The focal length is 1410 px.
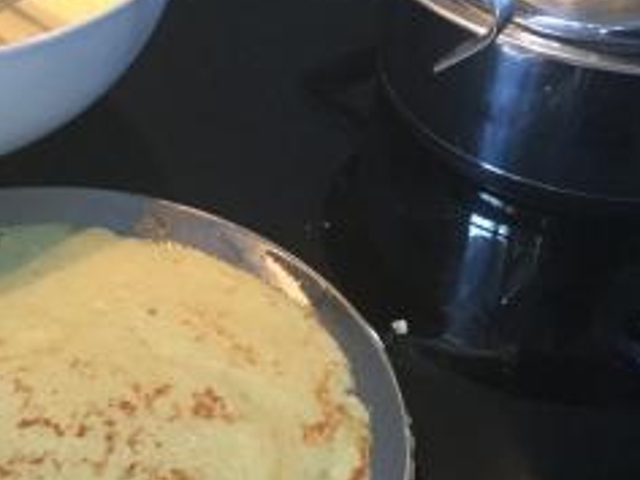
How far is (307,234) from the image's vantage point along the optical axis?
80 centimetres

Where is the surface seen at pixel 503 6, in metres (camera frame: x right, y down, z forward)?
(0.08, -0.11, 0.66)

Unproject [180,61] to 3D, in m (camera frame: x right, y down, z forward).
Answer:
(-0.09, -0.12, 0.91)

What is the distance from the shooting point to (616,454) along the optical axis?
686 millimetres

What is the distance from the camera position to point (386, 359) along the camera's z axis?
0.69 m

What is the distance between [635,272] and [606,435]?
0.38 ft

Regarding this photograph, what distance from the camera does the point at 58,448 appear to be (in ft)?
2.11

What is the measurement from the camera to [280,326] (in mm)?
710

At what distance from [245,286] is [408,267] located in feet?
0.33

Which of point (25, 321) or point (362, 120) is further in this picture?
point (362, 120)

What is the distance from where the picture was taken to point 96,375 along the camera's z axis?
2.23ft

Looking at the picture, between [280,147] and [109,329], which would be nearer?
[109,329]

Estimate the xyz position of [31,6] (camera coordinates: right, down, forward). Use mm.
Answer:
(-169, -137, 821)

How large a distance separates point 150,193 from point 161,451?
8.2 inches

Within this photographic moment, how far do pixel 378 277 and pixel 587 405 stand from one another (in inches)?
5.3

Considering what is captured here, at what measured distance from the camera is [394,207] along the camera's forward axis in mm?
814

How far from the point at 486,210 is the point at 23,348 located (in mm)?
275

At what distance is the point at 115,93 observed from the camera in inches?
34.7

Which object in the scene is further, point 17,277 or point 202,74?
point 202,74

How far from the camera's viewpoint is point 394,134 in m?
0.86

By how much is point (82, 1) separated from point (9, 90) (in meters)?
0.14
